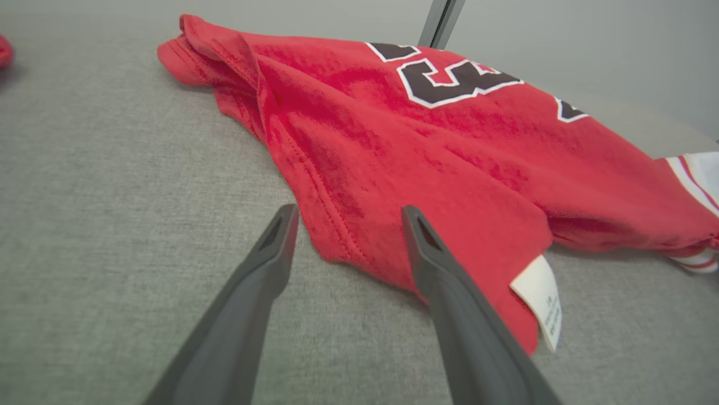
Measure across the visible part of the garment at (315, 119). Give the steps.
True size ≈ 30.7 cm
Edges: (158, 48), (601, 250)
Size in the image = √((601 - 158)² + (250 - 48)²) = 487 px
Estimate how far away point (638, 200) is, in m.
0.153
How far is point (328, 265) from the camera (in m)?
0.123
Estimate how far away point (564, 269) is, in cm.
14.5
